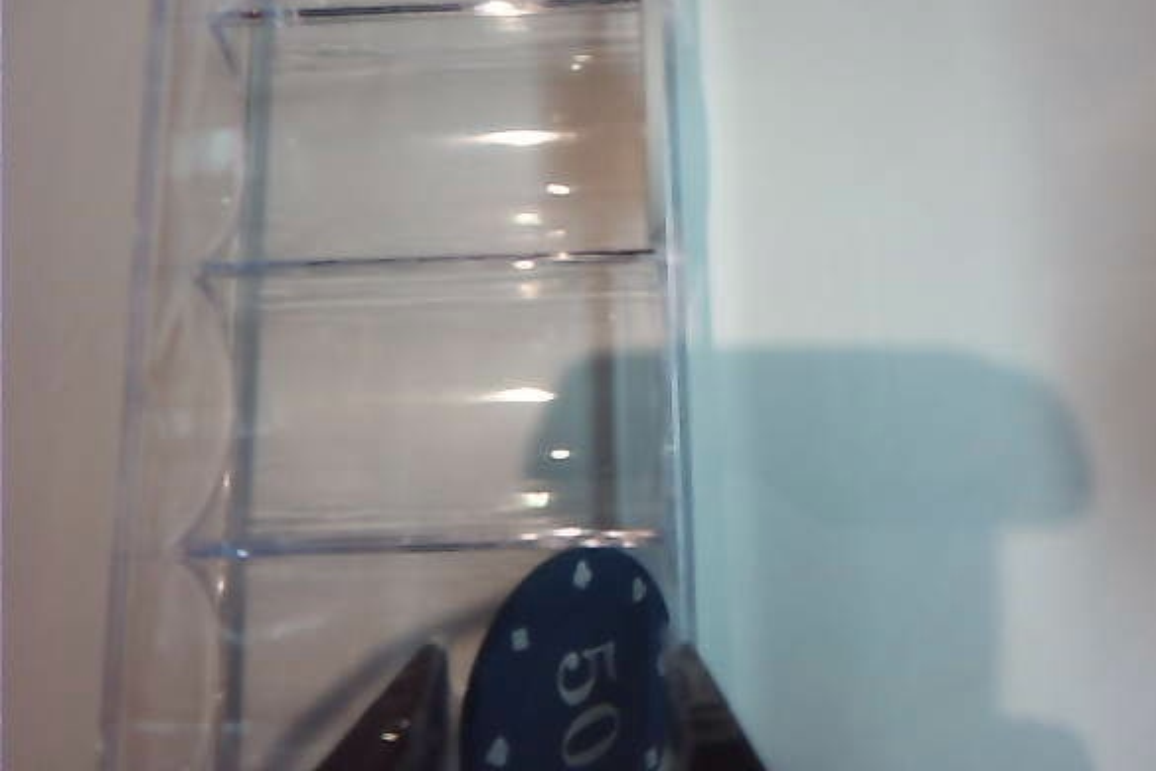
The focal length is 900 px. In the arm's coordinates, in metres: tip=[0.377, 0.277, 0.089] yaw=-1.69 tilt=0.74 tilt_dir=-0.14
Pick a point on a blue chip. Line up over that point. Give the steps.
Blue chip: at (568, 675)
Going straight down, the gripper lands at: (567, 625)
Error right in the image ≈ 0.001 m
Error up in the image ≈ -0.006 m
Image right, in the arm's axes = (cos(yaw), sin(yaw)) = (cos(-1.69), sin(-1.69)) = (-0.119, -0.993)
Image up, in the arm's axes = (-sin(yaw), cos(yaw)) = (0.993, -0.119)
Move = error right × image right + error up × image up = 0.001 × (-0.119, -0.993) + (-0.006) × (0.993, -0.119) = (-0.006, 0.000) m
Goal = tip + move = (0.377, 0.277) + (-0.006, 0.000) = (0.371, 0.277) m
Length of the move = √((-0.006)² + 0.000²) = 0.006 m
Lined up before the move (within 0.02 m)? 0.006 < 0.02, so yes
